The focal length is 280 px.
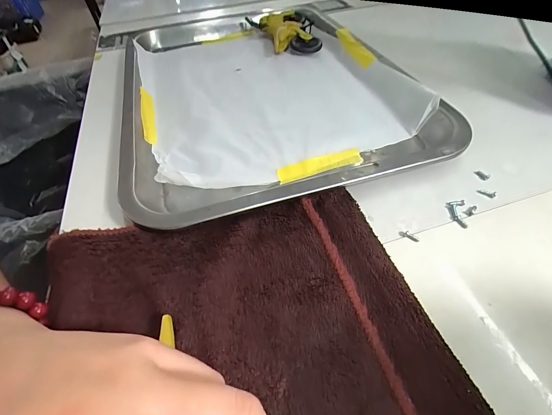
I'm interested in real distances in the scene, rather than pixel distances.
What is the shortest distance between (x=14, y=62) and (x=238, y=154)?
233.0cm

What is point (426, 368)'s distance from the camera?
126mm

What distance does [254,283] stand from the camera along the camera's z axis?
0.505ft

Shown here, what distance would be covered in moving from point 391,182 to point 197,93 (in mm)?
218

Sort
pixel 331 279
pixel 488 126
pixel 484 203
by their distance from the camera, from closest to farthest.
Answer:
pixel 331 279, pixel 484 203, pixel 488 126

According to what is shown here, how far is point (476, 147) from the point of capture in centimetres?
22.2

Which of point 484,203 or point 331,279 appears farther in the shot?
point 484,203

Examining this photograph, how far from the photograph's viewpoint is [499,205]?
0.195 meters

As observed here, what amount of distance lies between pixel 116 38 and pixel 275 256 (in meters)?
0.421

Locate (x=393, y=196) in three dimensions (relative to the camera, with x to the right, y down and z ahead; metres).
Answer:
(0.084, -0.008, 0.201)

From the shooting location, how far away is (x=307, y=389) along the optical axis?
0.401ft

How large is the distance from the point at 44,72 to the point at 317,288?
0.692 metres

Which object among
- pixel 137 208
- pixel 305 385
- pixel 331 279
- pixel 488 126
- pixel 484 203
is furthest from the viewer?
pixel 488 126

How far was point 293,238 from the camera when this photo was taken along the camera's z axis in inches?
6.56

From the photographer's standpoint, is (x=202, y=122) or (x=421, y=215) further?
(x=202, y=122)

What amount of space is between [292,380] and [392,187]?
5.78 inches

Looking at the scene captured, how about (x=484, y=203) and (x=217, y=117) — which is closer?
(x=484, y=203)

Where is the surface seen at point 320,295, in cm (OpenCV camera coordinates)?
(2.4, 4.7, 14.7)

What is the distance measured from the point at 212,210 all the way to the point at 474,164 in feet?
0.650

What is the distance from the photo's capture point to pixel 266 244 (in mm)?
166

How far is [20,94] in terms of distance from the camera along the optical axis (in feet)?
1.761

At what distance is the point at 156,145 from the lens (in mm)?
232

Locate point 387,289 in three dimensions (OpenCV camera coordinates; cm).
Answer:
(5.9, 4.3, 14.7)
